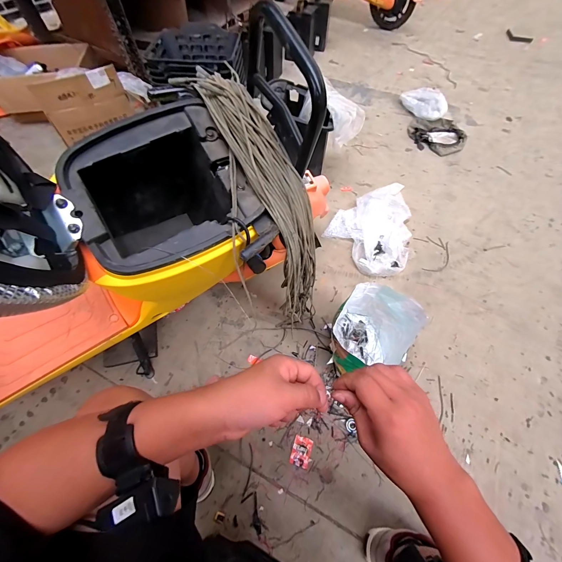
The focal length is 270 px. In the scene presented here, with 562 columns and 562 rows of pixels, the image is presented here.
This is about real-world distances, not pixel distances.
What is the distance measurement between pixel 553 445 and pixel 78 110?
2066mm

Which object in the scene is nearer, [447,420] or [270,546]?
[270,546]

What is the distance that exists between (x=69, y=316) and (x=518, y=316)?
138.3cm

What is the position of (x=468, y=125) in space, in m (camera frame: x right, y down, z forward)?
(1.102, -0.912, 1.581)

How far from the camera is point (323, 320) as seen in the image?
935mm

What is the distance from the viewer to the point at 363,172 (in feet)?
4.323

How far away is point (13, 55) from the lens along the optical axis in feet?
4.581

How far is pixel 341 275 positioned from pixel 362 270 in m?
0.082

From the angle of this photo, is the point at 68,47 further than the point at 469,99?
No

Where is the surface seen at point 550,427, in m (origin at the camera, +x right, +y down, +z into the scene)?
(0.777, 0.423, 0.776)

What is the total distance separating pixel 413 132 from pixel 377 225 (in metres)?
0.791

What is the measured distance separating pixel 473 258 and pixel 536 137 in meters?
1.035

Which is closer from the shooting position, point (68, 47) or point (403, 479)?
point (403, 479)

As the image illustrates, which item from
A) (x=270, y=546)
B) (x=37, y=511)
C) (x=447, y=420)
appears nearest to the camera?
(x=37, y=511)

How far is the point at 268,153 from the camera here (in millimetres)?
438

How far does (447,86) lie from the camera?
1799 mm

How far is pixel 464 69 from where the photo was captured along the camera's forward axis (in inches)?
75.66

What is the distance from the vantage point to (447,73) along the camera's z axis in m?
1.888

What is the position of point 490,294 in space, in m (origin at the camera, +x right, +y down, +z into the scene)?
(0.774, 0.048, 0.995)

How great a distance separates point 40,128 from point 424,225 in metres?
2.069

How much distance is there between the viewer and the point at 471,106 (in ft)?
5.514

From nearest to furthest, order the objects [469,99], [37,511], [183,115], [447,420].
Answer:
[37,511] → [183,115] → [447,420] → [469,99]

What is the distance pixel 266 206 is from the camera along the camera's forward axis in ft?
1.441
